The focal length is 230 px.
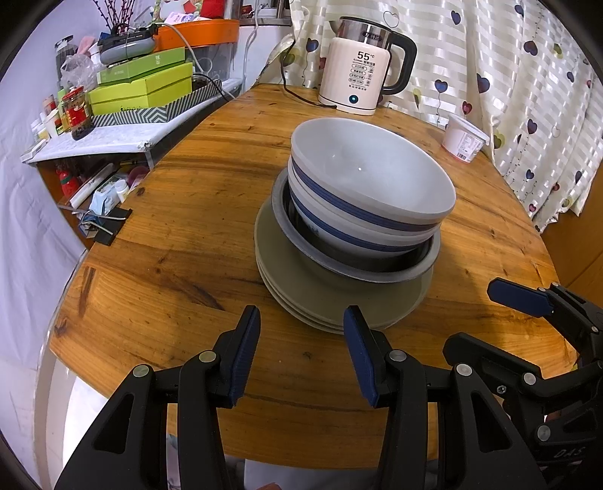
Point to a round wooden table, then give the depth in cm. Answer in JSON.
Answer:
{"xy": [188, 210], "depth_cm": 21.5}

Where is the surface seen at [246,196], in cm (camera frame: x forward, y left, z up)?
(23.6, 5.6, 5.9)

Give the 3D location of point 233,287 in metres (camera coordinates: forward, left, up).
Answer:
(0.175, 0.052, -0.027)

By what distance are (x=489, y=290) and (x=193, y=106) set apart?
1.914 feet

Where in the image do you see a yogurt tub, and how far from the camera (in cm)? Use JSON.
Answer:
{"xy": [465, 137], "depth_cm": 36.8}

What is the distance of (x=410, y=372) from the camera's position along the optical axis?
0.214 feet

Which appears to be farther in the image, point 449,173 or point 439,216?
point 449,173

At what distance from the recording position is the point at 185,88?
1.251 ft

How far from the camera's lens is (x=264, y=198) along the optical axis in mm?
238

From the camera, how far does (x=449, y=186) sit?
125 mm

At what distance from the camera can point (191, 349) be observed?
5.55 inches

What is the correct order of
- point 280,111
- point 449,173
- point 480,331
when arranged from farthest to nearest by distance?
1. point 280,111
2. point 449,173
3. point 480,331

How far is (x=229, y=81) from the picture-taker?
55.7cm

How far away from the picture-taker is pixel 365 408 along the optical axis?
13.1cm

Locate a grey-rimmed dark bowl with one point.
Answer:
(354, 265)

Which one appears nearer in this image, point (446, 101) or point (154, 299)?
point (154, 299)

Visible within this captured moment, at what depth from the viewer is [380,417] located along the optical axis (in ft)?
0.416

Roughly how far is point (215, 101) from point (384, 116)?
438 millimetres

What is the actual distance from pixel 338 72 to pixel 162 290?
1.684 feet

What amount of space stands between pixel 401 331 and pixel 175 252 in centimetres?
20.5

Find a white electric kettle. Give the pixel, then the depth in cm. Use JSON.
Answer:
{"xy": [363, 81], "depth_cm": 38.4}
